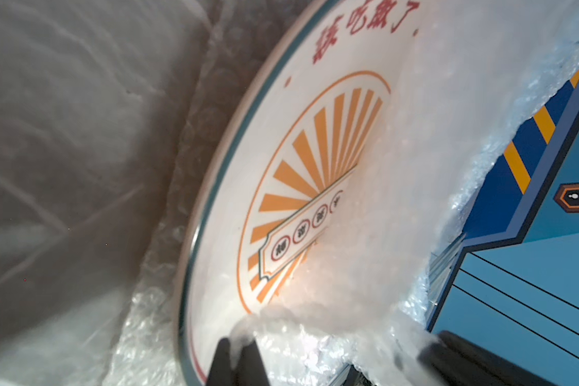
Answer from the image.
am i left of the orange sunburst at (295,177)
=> Yes.
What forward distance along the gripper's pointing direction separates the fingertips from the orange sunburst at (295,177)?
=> 5.2 cm.
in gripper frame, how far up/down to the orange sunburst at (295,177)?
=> Up: 2.3 cm.
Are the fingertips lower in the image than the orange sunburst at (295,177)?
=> Yes.
